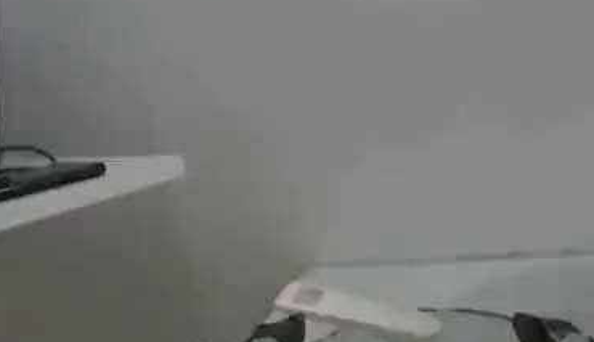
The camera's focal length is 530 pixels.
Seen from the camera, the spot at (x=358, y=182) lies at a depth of seventy-six centimetres.
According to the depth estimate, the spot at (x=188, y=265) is eighty-nine centimetres from the camera.
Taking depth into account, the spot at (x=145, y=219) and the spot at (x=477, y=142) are fifty-four centimetres apart.
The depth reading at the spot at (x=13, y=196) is forty-two centimetres.
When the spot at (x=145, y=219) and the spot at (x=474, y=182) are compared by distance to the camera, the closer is the spot at (x=474, y=182).
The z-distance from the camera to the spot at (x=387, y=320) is forty-six centimetres.
